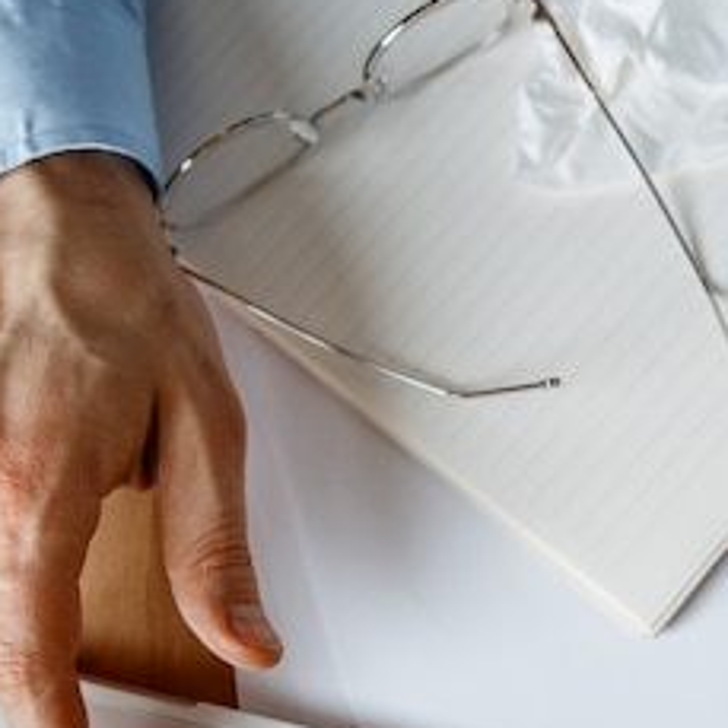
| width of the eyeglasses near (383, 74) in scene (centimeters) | 13.9 |
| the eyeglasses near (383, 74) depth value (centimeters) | 76.5 |
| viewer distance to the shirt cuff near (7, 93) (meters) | 0.737 |
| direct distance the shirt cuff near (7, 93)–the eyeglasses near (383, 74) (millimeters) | 112 |
